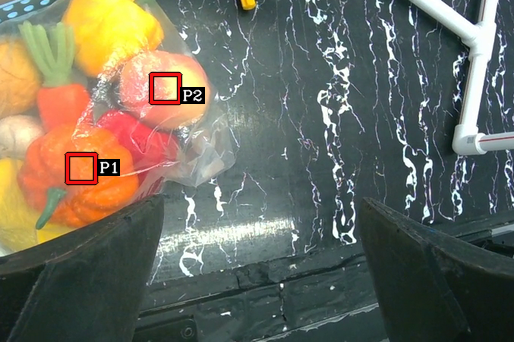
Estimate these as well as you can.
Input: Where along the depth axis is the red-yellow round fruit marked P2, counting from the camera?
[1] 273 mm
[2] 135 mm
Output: 1
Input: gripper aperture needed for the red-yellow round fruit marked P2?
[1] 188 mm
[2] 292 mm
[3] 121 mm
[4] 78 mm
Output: 4
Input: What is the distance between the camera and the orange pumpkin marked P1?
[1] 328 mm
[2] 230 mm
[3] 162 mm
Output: 2
